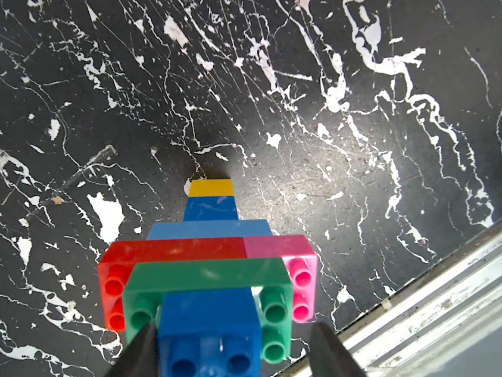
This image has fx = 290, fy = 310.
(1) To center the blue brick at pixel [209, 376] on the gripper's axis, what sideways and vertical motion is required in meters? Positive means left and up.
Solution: [0.008, 0.000]
